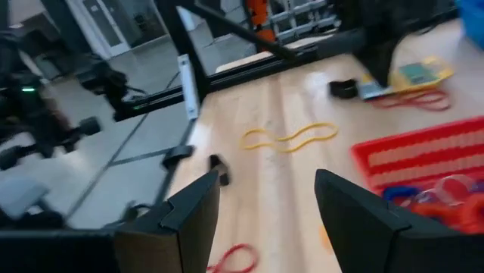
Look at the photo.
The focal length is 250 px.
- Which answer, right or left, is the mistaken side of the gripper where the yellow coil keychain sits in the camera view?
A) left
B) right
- A
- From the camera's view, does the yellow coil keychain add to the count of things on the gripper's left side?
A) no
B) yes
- A
